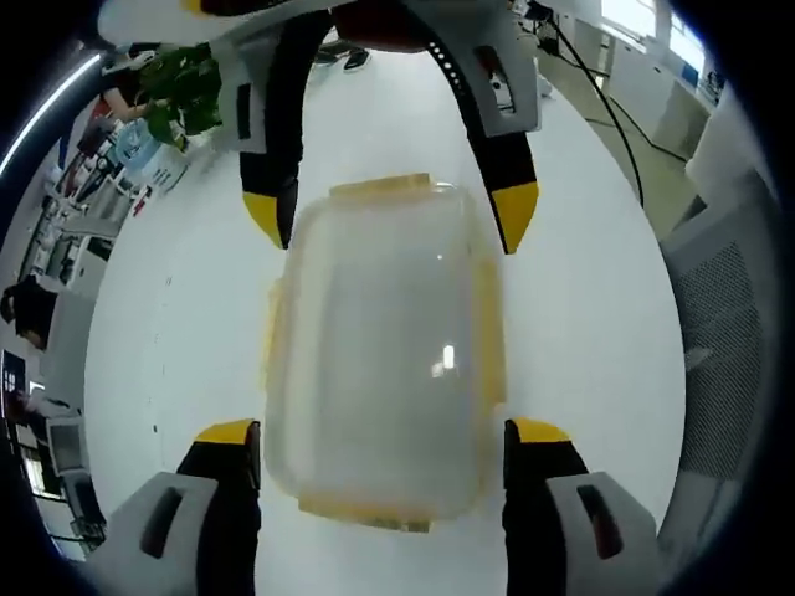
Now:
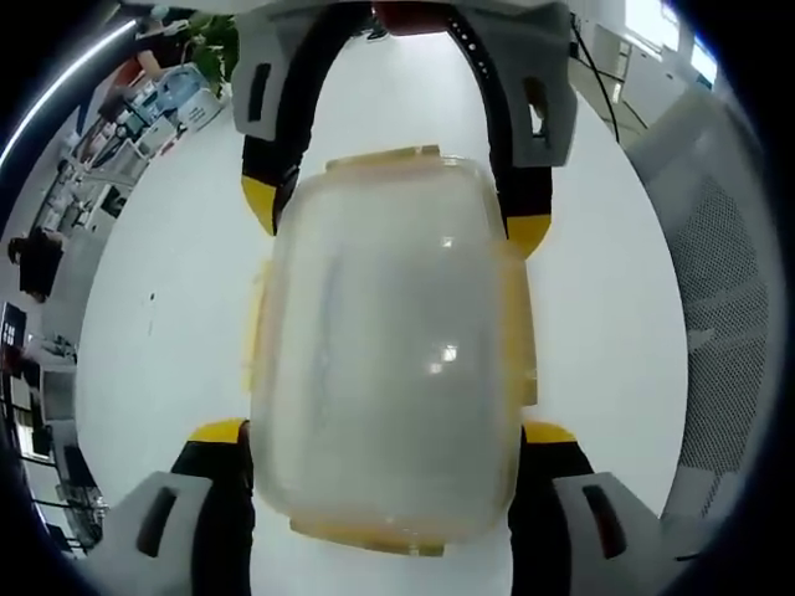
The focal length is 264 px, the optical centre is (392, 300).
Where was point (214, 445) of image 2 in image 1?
on the gripper
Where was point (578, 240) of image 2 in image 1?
[601, 420]
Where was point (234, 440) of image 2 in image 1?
on the gripper
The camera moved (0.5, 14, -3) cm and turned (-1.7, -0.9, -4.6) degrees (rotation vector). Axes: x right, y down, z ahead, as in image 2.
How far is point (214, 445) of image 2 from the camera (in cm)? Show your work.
In image 1: it moves with the camera, so can't triangulate
Depth by eye: about 6.5 cm
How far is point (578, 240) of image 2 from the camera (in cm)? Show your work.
In image 1: (601, 420)
Lens distortion: too large to triangulate
Depth by eye: about 15.9 cm
